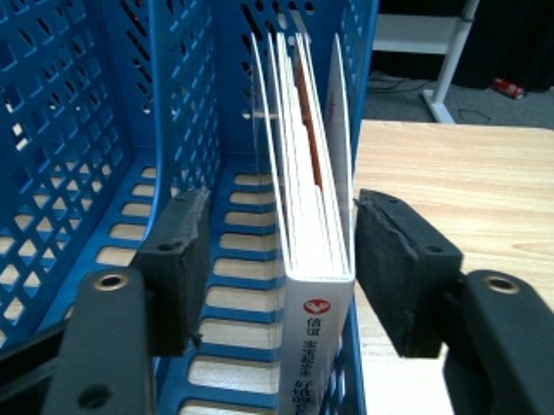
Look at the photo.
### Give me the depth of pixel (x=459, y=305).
7.3 cm

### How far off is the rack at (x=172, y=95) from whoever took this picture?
17.2 cm

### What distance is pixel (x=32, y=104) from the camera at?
18.9 cm

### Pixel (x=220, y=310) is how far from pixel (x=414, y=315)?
16.5 cm

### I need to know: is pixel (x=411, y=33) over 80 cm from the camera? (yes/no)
yes

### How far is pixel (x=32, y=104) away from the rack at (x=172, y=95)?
8.2 cm

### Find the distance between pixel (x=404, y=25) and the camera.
163.3 cm

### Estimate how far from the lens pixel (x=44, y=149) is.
20.3 cm

